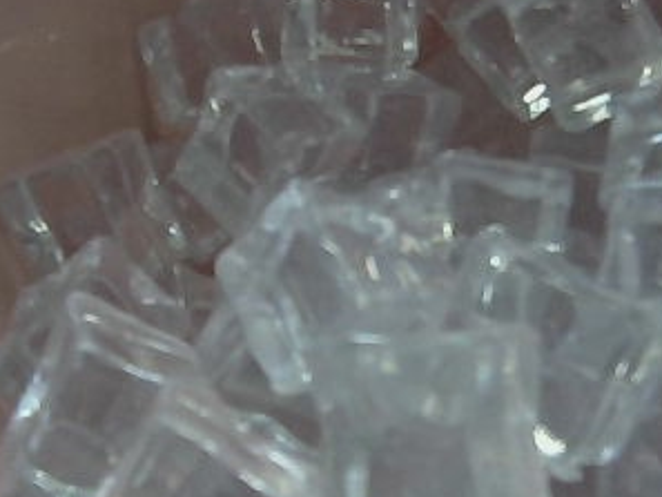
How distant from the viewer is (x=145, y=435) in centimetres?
11.2

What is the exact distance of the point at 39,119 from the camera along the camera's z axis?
0.582ft

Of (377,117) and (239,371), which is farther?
(377,117)

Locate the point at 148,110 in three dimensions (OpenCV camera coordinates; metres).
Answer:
(-0.035, -0.026, 0.199)

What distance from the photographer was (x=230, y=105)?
181 mm

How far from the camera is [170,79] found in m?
0.19

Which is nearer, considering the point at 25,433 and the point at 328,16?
the point at 25,433

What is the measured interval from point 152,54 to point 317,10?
31 mm

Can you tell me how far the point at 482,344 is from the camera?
0.407 feet

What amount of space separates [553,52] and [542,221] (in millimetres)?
42

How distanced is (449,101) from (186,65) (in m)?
0.05

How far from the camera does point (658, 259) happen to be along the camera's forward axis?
0.15m

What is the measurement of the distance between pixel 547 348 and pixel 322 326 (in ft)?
0.09

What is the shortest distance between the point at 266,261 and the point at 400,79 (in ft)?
0.21

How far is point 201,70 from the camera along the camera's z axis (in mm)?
192

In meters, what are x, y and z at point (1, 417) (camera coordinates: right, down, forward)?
(-0.046, 0.024, 0.143)

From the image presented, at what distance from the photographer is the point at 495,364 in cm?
12.3

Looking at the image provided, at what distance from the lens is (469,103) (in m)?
0.20

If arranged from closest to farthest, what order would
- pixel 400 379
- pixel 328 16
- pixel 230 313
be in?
1. pixel 400 379
2. pixel 230 313
3. pixel 328 16

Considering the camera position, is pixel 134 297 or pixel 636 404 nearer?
pixel 636 404

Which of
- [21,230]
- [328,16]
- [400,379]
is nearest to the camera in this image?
[400,379]

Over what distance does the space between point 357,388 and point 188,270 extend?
0.06m

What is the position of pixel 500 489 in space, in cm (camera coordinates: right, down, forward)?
(1.9, 2.8, 11.7)
